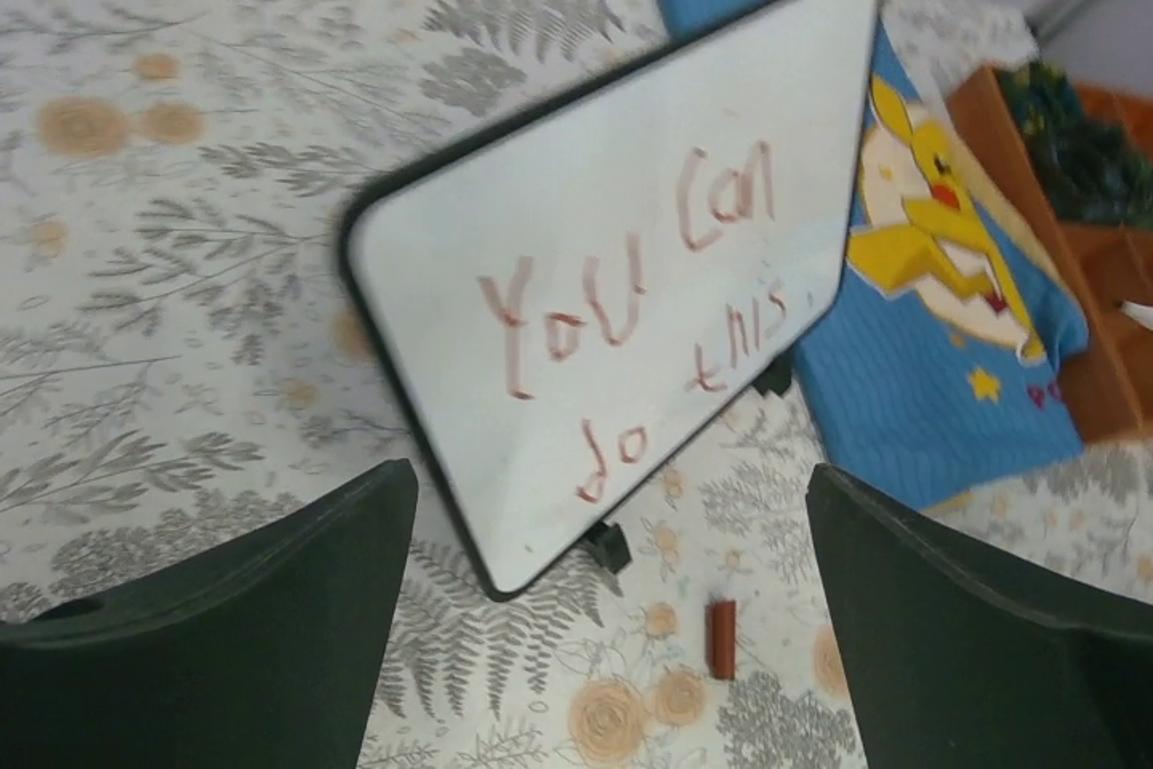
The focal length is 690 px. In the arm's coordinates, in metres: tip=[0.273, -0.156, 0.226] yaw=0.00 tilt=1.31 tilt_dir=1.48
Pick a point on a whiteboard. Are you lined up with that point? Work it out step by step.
Whiteboard: at (594, 268)
Spot straight below the gripper: (486, 591)
Gap right in the image: about 0.017 m
Gap up in the image: about 0.108 m
Image right, in the arm's axes = (cos(yaw), sin(yaw)) = (cos(0.00), sin(0.00)) = (1.000, 0.000)
Image up, in the arm's axes = (-sin(yaw), cos(yaw)) = (0.000, 1.000)
Move = gap right * image right + gap up * image up = 0.017 * (1.000, 0.000) + 0.108 * (0.000, 1.000) = (0.017, 0.108) m
New position = tip + move = (0.273, -0.156) + (0.017, 0.108) = (0.290, -0.048) m
Distance to move = sqrt(0.017^2 + 0.108^2) = 0.109 m
Lined up (within 0.02 m)? 0.109 >= 0.02, so no
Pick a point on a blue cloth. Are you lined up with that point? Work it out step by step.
Blue cloth: at (944, 337)
Spot straight below the gripper: (486, 591)
Gap right in the image: about 0.328 m
Gap up in the image: about 0.204 m
Image right, in the arm's axes = (cos(yaw), sin(yaw)) = (cos(0.00), sin(0.00)) = (1.000, 0.000)
Image up, in the arm's axes = (-sin(yaw), cos(yaw)) = (0.000, 1.000)
Move = gap right * image right + gap up * image up = 0.328 * (1.000, 0.000) + 0.204 * (0.000, 1.000) = (0.328, 0.204) m
New position = tip + move = (0.273, -0.156) + (0.328, 0.204) = (0.601, 0.048) m
Distance to move = sqrt(0.328^2 + 0.204^2) = 0.386 m
Lined up (within 0.02 m)? 0.386 >= 0.02, so no
